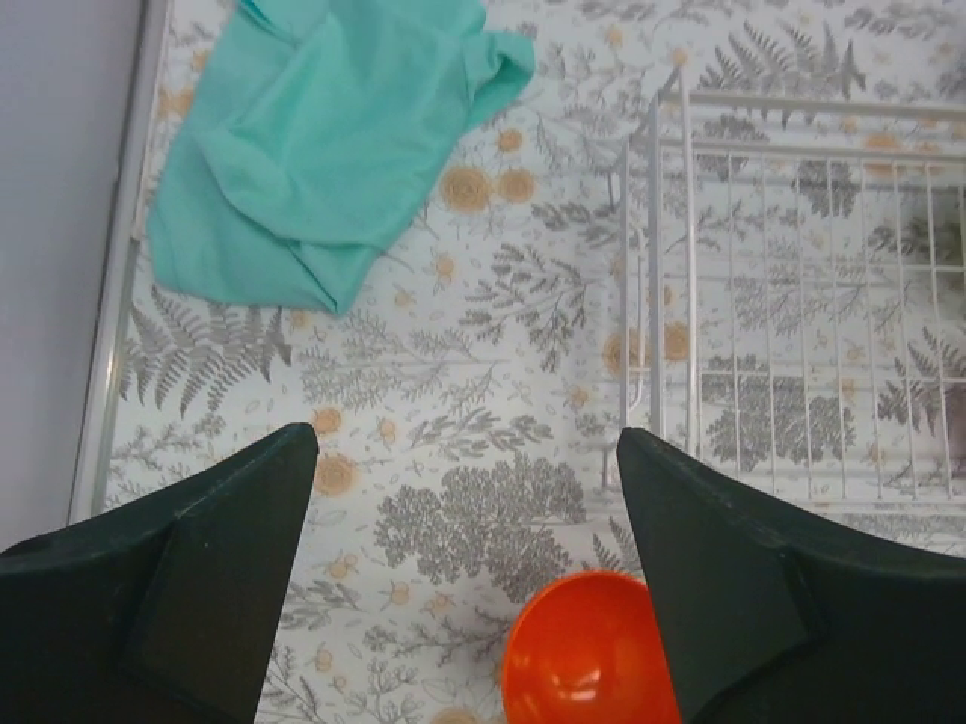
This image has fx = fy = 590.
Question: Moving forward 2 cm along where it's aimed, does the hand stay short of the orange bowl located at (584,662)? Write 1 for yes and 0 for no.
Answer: 0

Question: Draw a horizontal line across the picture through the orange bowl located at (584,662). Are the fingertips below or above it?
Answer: above

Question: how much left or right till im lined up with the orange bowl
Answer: right 7.0 cm

